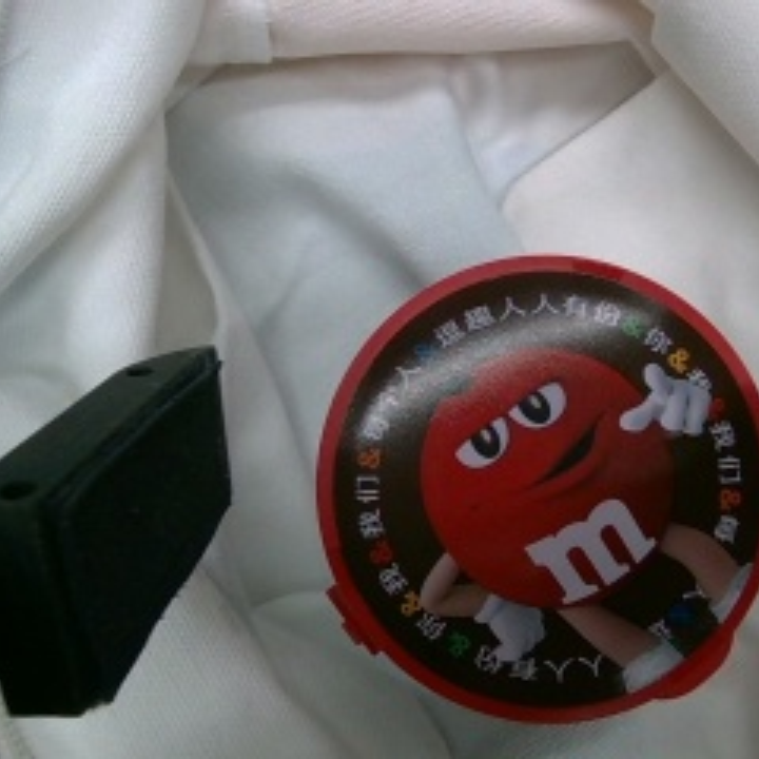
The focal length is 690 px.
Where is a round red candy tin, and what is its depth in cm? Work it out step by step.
Position in the image: (548, 463)
Endpoints: (548, 257), (548, 719)
Span in pixels = 719 − 257 = 462 px
Actual span ≈ 6.3 cm
Distance from the camera = focal length × actual span ÷ span in pixels = 690 × 6.3 ÷ 462 = 9.4 cm
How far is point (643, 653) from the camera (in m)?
0.092
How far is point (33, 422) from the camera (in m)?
0.123
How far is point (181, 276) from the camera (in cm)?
16.2
